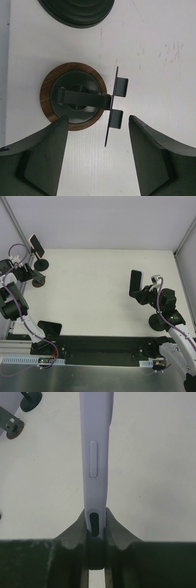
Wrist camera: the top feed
Prompt: How far from the camera would you say pixel (6,89) is?
Response: 197 millimeters.

Prompt: Could you estimate how far pixel (178,95) is from the camera?
Response: 302 millimeters.

Prompt: the camera and the empty wood-based phone stand at (75,96) more than 80 millimeters apart?
Response: Yes.

Prompt: Distance from camera: which is greater, pixel (78,112) or pixel (140,33)?
Response: Pixel (140,33).

Prompt: Let me know the depth of pixel (59,61).
Response: 216 millimeters.

Prompt: need distance pixel (180,36) to pixel (78,112)
Response: 237 millimeters.

Prompt: In terms of distance to the camera, which is greater: pixel (1,77) or pixel (180,36)?
Response: Pixel (180,36).

